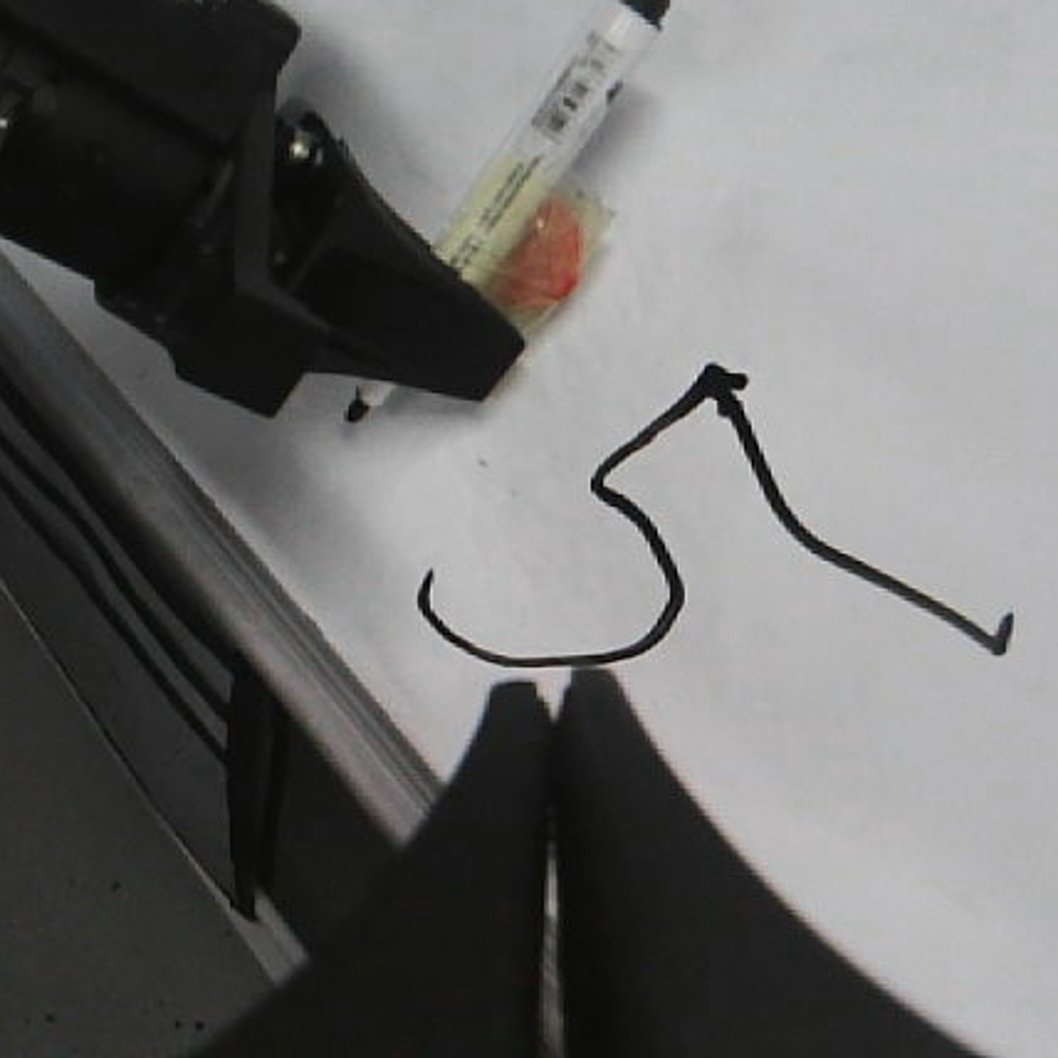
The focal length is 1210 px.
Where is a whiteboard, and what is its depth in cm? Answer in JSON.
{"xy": [965, 161], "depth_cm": 27.1}
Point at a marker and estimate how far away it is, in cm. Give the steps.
Location: (505, 198)
Opposite edges: (530, 110), (585, 148)
Span in pixels = √((585 - 530)² + (148 - 110)²) = 67 px
True span ≈ 1.7 cm
Distance from the camera = focal length × true span / span in pixels = 1210 × 1.7 / 67 = 30.7 cm
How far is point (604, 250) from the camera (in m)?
0.31
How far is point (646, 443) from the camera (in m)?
0.29
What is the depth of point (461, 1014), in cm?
6.3
